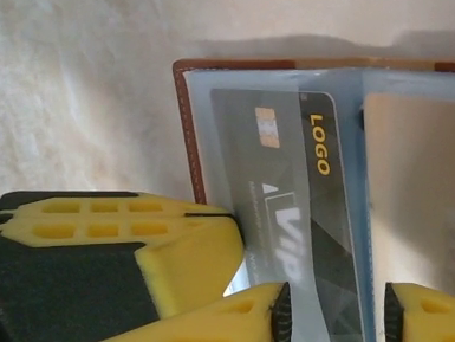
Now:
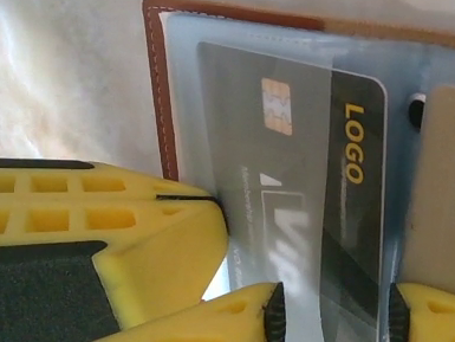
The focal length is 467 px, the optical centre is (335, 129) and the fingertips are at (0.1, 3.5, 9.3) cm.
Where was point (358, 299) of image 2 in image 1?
[341, 272]
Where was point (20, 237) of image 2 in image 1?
[84, 240]
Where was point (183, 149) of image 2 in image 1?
[208, 178]
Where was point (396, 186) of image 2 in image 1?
[356, 175]
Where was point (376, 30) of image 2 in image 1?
[329, 62]
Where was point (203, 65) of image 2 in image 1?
[215, 107]
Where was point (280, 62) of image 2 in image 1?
[265, 93]
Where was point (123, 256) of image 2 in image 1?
[158, 251]
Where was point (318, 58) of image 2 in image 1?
[289, 85]
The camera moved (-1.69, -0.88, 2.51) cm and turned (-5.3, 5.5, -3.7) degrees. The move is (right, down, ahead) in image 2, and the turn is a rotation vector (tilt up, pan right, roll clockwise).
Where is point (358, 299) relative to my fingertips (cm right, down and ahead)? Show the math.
In image 1: (341, 272)
Lens distortion: small
Corrected for the turn = (341, 272) rotated by (5.3, -5.5, 3.7) degrees = (289, 225)
Parallax in y = 225 - 299 = -74 px
Pixels from centre = 225 - 129 = 96 px
Depth = (focal length * move down - pixels from centre * move ahead) / parallax = (467 * (-0.88) - 96 * 2.51) / (-74) = (-410.96 - 240.96) / (-74) = -651.92 / (-74) = 8.8 cm
Right of the camera = (x - centre x) * depth / focal length = (358 - 335) * 8.8 / 467 = 0.4 cm
Down from the camera = (y - centre y) * depth / focal length = (299 - 129) * 8.8 / 467 = 3.2 cm
Offset = (right, down, depth) - fingertips = (0.4, 3.2, 8.8) - (0.1, 3.5, 9.3) = (0.3, -0.3, -0.5) cm
If I closed now, would that point be between the fingertips? yes
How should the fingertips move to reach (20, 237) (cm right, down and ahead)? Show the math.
In image 1: (84, 240)
Lens distortion: small
Corrected for the turn = (84, 240) rotated by (5.3, -5.5, 3.7) degrees = (22, 182)
Parallax in y = 182 - 237 = -55 px
Pixels from centre = 182 - 129 = 53 px
Depth = (focal length * move down - pixels from centre * move ahead) / parallax = (467 * (-0.88) - 53 * 2.51) / (-55) = (-410.96 - 133.03) / (-55) = -543.99 / (-55) = 9.9 cm
Right of the camera = (x - centre x) * depth / focal length = (20 - 335) * 9.9 / 467 = -6.7 cm
Down from the camera = (y - centre y) * depth / focal length = (237 - 129) * 9.9 / 467 = 2.3 cm
Offset = (right, down, depth) - fingertips = (-6.7, 2.3, 9.9) - (0.1, 3.5, 9.3) = (-6.8, -1.2, 0.6) cm
If I closed now, would that point be between the fingertips? no
